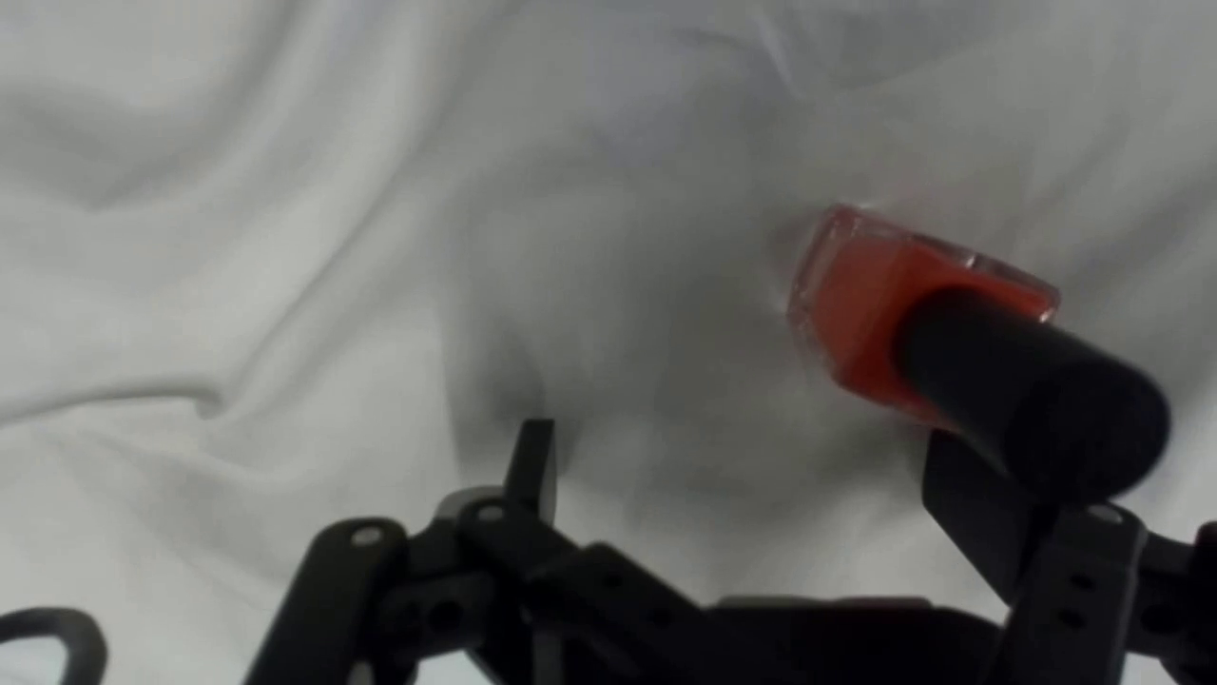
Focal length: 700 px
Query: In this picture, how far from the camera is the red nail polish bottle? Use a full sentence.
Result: The distance from the camera to the red nail polish bottle is 11.9 cm.
